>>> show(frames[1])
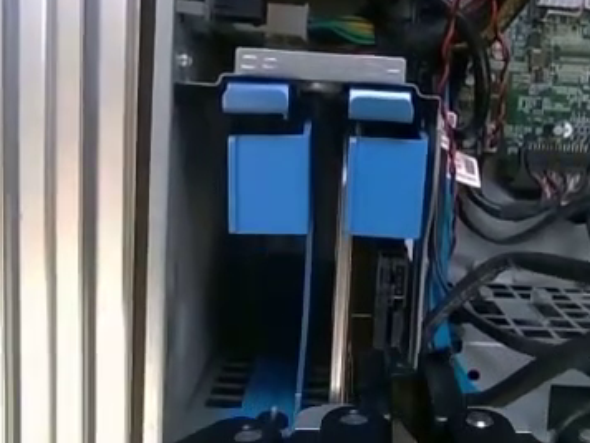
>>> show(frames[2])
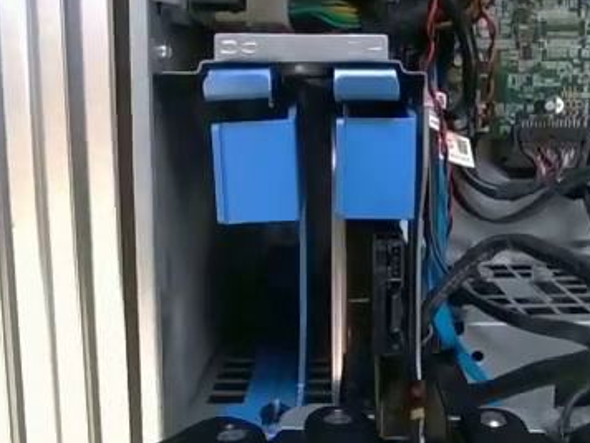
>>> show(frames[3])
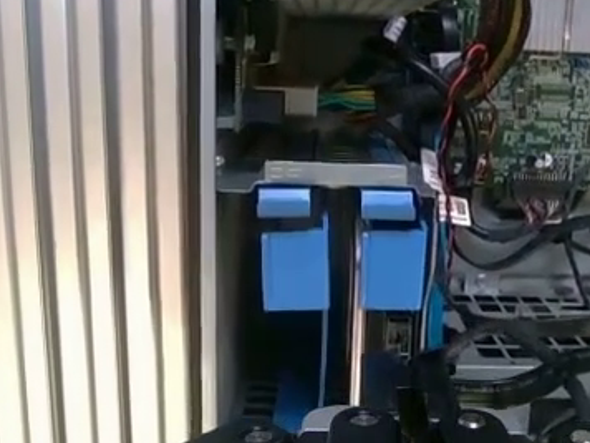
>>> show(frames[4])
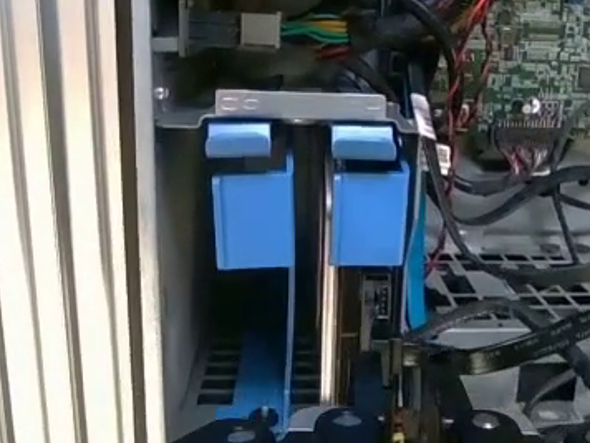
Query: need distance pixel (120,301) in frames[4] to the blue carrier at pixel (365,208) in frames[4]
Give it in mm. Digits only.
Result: 206
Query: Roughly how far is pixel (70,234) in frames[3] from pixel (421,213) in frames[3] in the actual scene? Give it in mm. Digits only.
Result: 229
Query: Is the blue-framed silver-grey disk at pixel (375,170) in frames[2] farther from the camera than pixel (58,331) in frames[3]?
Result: no
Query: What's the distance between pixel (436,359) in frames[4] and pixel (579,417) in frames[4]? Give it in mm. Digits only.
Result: 137
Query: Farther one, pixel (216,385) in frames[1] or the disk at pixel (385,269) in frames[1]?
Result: pixel (216,385) in frames[1]
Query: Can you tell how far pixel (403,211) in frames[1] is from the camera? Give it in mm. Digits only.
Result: 172
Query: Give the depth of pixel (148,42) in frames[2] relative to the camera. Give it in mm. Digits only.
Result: 154
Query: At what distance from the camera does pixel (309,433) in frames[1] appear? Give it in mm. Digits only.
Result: 111
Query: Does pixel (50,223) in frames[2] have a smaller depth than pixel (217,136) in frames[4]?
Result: no
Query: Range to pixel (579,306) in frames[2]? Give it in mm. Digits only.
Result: 245
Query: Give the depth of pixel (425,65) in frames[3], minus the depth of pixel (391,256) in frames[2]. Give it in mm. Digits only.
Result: 101
